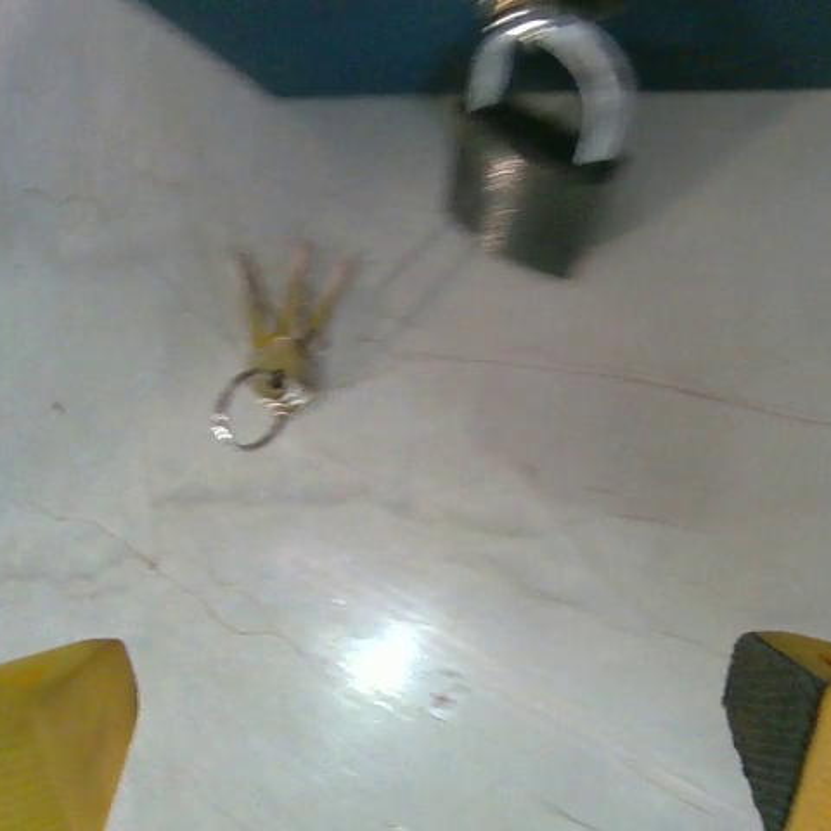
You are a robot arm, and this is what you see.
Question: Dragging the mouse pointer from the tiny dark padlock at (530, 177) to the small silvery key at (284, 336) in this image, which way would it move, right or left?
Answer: Left.

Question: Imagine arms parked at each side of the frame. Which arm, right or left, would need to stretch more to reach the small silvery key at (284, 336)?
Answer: Right.

